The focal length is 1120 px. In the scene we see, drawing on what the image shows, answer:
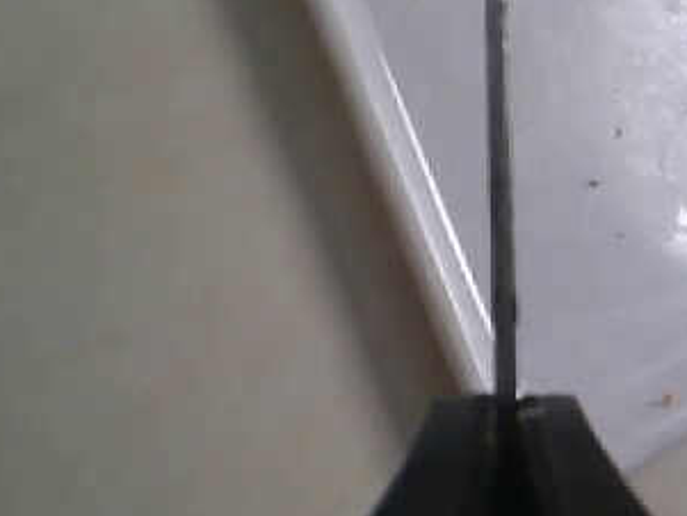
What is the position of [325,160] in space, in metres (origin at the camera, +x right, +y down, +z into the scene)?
(-0.004, -0.022, 0.261)

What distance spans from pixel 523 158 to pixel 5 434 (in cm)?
13.6

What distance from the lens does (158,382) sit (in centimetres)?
23.2

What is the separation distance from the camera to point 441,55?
27.9 centimetres

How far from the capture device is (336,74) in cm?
26.3

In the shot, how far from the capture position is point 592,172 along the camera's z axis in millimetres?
292

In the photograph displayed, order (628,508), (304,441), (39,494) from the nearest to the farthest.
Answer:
(628,508) → (39,494) → (304,441)

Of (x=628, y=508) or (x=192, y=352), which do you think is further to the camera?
(x=192, y=352)

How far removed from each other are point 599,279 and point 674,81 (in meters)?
0.071

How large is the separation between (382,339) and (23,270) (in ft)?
0.251

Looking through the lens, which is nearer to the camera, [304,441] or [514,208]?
[304,441]

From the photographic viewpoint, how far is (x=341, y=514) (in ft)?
0.792

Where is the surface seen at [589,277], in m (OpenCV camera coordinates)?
(0.063, 0.005, 0.283)

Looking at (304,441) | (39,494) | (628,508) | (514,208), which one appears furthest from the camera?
(514,208)

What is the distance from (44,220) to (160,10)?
0.180 ft

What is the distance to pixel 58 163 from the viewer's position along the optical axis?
0.772 ft

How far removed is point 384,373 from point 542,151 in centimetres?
7.5

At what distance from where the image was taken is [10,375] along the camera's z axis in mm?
222

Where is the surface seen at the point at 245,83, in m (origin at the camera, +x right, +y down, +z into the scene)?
(-0.022, -0.040, 0.257)

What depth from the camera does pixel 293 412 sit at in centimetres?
24.2

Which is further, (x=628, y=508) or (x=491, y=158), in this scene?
(x=491, y=158)

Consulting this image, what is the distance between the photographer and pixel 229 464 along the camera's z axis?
0.769 ft

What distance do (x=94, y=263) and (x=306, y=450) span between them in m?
0.058
